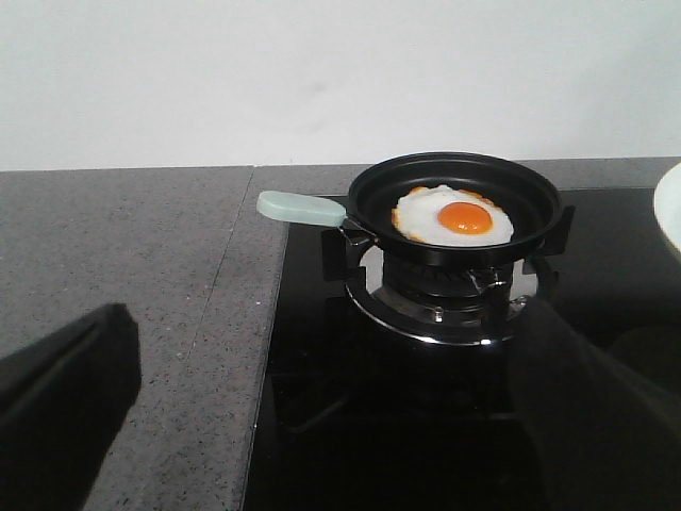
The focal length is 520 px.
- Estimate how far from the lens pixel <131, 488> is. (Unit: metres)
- 0.305 metres
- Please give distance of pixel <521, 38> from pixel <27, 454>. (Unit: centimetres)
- 66.1 centimetres
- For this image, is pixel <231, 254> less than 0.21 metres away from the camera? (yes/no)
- no
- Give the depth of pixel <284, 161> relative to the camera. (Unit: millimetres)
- 702 millimetres
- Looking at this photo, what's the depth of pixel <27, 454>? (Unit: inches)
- 2.7 inches
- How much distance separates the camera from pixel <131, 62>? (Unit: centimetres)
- 63.1 centimetres
